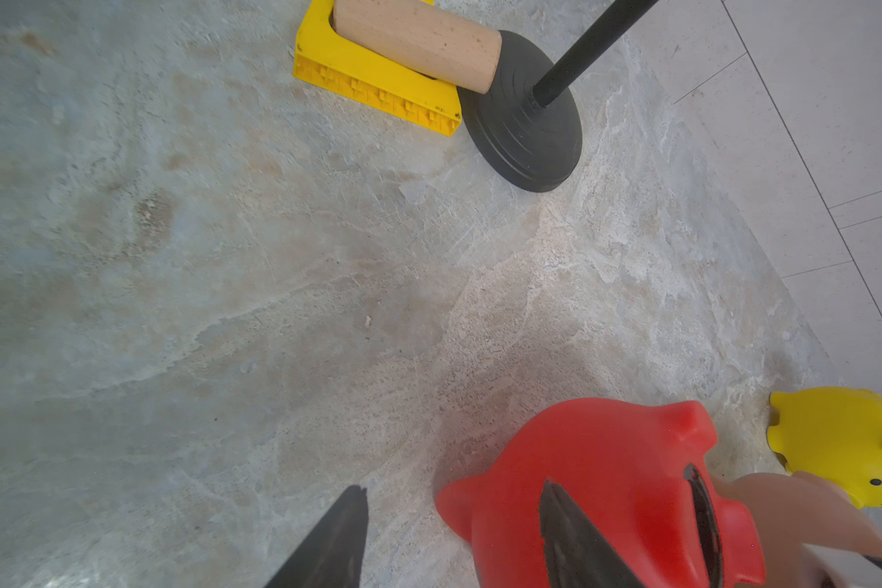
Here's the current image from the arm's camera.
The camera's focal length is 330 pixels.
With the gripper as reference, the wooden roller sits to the left.
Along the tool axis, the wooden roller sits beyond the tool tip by 6 inches.
